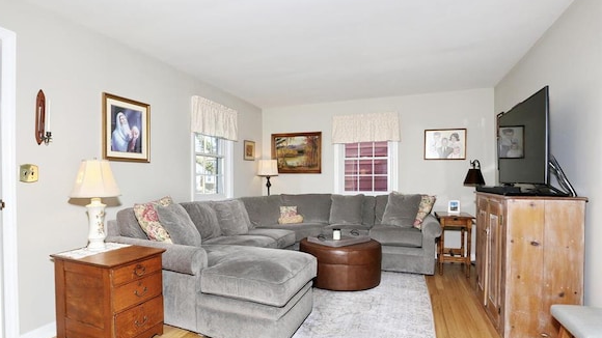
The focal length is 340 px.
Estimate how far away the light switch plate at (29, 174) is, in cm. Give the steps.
Opposite edges: (19, 173), (39, 173)
Physical size ~ 14.2 cm
Apparent size = 39 - 19 = 20 px
Distance = focal length * physical size / apparent size = 340 * 14.2 / 20 = 241.4 cm
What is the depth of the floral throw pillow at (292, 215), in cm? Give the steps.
Opposite edges: (278, 218), (303, 218)
Physical size ~ 37.9 cm
Apparent size = 303 - 278 = 25 px
Distance = focal length * physical size / apparent size = 340 * 37.9 / 25 = 515.4 cm
